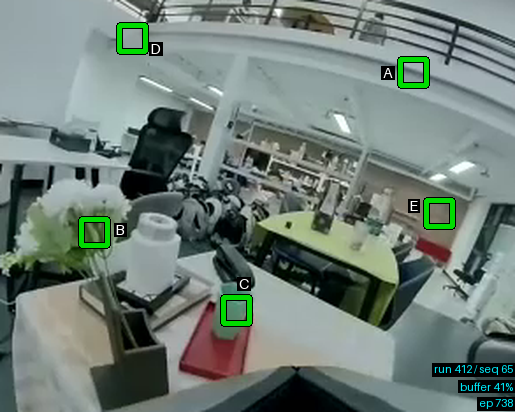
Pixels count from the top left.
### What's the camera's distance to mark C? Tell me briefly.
From the lens, mark C is about 0.44 m away.

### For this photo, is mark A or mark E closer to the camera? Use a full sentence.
In the depth comparison of mark A and mark E, the closer one is mark A.

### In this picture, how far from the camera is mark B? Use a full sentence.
From where the picture was taken, mark B is about 0.31 m away.

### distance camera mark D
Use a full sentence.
The camera sees mark D at a depth of 4.02 m.

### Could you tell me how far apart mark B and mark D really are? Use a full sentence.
As the crow flies, mark B to mark D is 5.07 m.

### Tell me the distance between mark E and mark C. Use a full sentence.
A straight line from mark E to mark C would be 5.47 m long.

